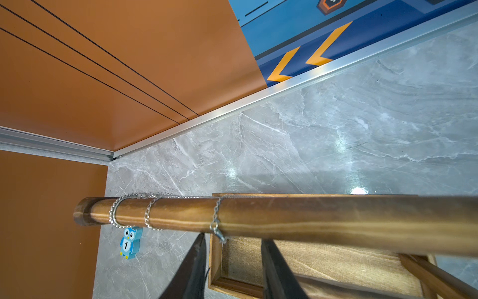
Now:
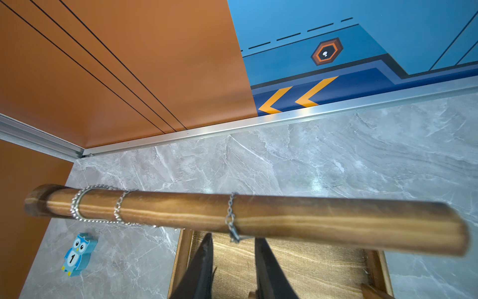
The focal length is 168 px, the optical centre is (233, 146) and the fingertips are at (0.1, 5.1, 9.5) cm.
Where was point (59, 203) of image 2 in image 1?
[100, 214]
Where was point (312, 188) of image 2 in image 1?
[334, 151]
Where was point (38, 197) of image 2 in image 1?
[82, 210]
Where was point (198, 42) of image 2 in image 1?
[192, 23]
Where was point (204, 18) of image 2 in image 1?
out of view
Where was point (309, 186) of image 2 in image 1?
[331, 150]
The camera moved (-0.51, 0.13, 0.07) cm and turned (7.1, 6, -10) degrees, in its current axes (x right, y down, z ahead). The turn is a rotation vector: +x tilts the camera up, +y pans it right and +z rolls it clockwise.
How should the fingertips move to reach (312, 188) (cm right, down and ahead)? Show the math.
Match in image 1: (334, 151)
Lens distortion: small
With the camera's turn undone = (334, 151) rotated by (-7.1, -6, 10) degrees = (309, 187)
Shift in x = 309 − 312 = -3 px, too small to triangulate
Depth ≈ 30.1 cm
Right of the camera ≈ 14.1 cm
Down from the camera ≈ 7.1 cm
From the fingertips = (right, down, depth) − fingertips = (14.1, 7.1, 30.1) − (0.1, 5.1, 9.5) = (14.0, 2.0, 20.6) cm
Would the fingertips close on that exact spot? no
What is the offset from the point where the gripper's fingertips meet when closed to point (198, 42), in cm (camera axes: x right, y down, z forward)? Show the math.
Match in image 1: (192, 23)
Lens distortion: small
With the camera's turn undone = (192, 23) rotated by (-7.1, -6, 10) degrees = (196, 44)
Shift in x = 196 − 198 = -2 px, too small to triangulate
Depth ≈ 26.4 cm
Right of the camera ≈ -5.5 cm
Down from the camera ≈ -15.2 cm
From the fingertips = (right, down, depth) − fingertips = (-5.5, -15.2, 26.4) − (0.1, 5.1, 9.5) = (-5.6, -20.3, 16.9) cm
Would the fingertips close on that exact spot? no
